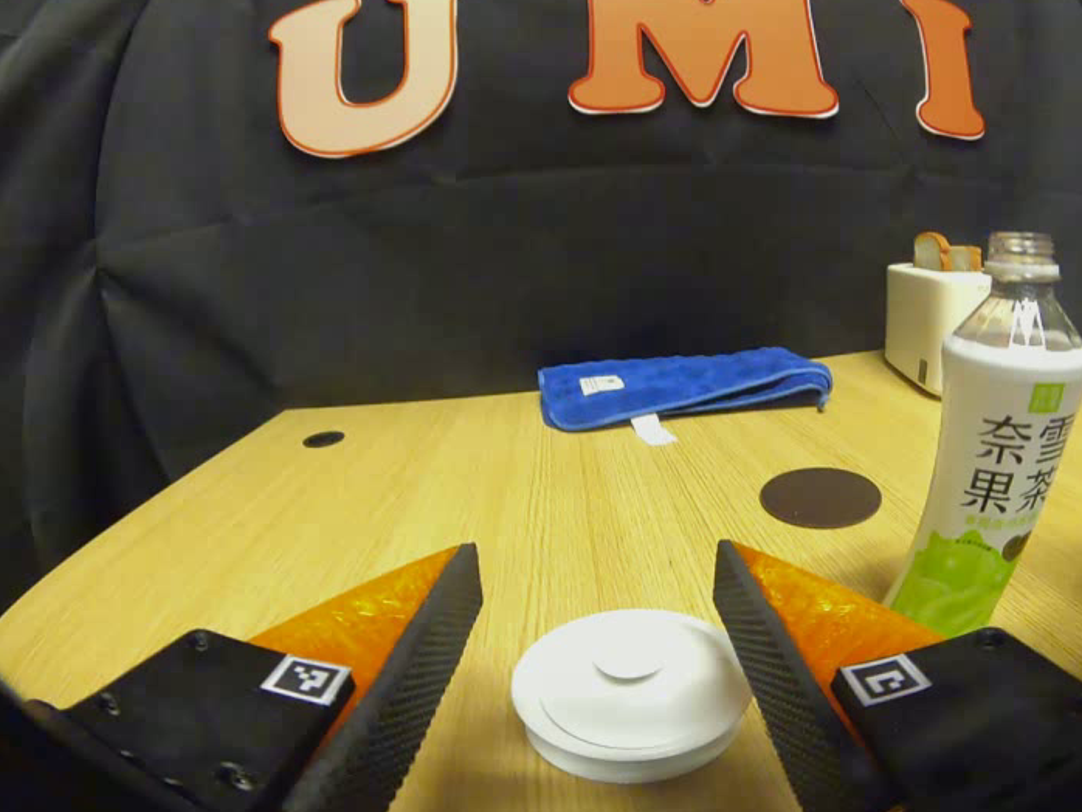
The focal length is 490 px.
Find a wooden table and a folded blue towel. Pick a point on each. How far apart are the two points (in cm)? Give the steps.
Wooden table: pixel (408, 509), depth ≈ 39.9 cm
Folded blue towel: pixel (685, 383), depth ≈ 60.1 cm
Gap across the image ≈ 30.1 cm
Depth gap = 60.1 - 39.9 = 20.2 cm
Total distance = sqrt(gap across the image^2 + depth gap^2) = sqrt(30.1^2 + 20.2^2) = 36.2 cm
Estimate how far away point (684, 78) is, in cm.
54.1
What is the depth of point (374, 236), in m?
0.616
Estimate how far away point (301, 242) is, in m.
0.598
